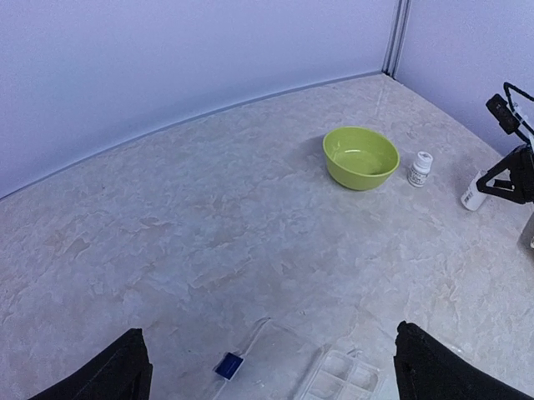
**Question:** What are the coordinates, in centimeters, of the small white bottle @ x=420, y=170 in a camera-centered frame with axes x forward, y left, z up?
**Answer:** (40.1, -22.8, 4.5)

